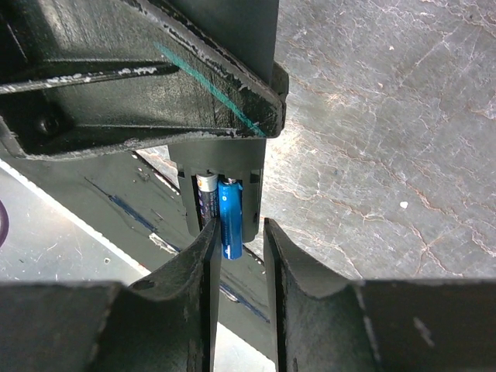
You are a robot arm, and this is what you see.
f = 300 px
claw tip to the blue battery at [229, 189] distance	1.1 in
